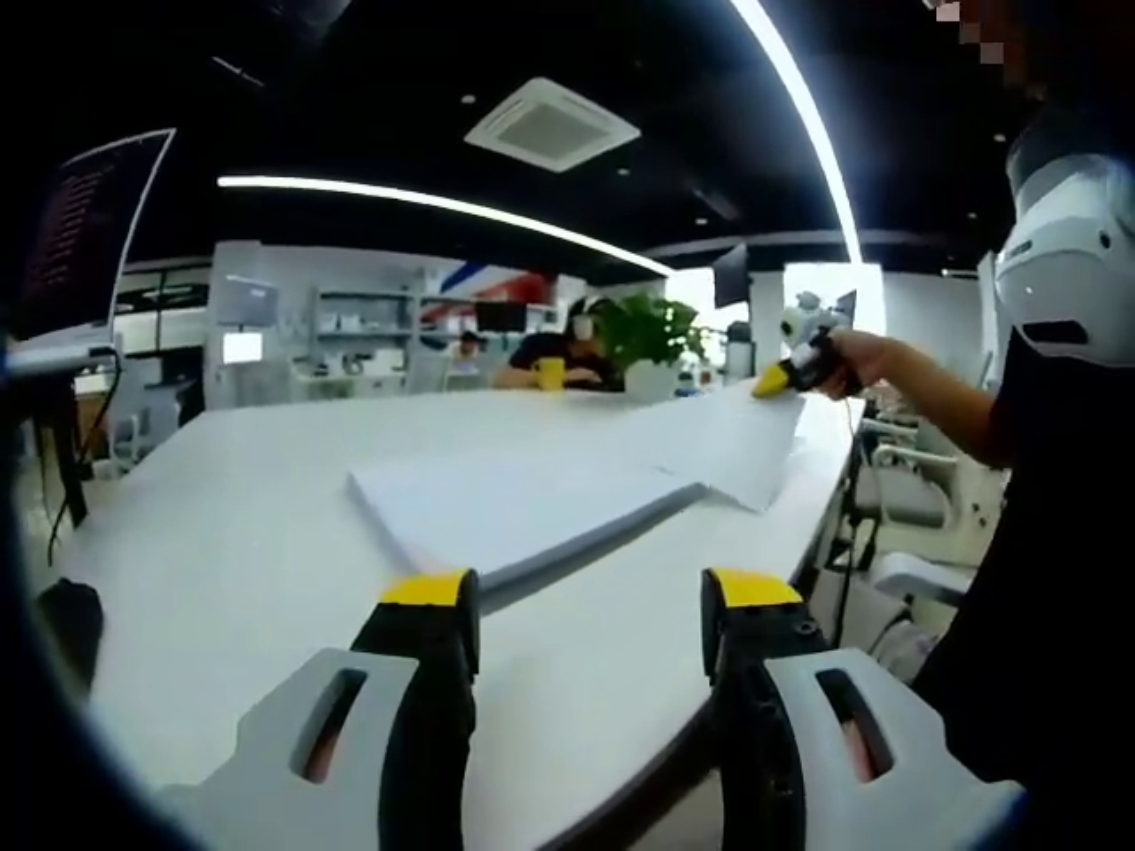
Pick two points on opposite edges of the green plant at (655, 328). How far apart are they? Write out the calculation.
Actual span ≈ 23.8 cm
Endpoints: (602, 336), (692, 323)
Apparent span = √((692 − 602)² + (336 − 323)²) = 91 px
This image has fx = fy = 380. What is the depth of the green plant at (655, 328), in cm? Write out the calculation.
Distance from the camera = focal length × actual span / apparent span = 380 × 23.8 / 91 = 99.4 cm
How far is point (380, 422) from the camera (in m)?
0.653
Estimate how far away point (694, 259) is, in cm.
548.4
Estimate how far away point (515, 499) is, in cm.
26.7
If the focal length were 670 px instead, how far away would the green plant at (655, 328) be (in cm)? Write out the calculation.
Distance from the camera = focal length × actual span / apparent span = 670 × 23.8 / 91 = 175.2 cm
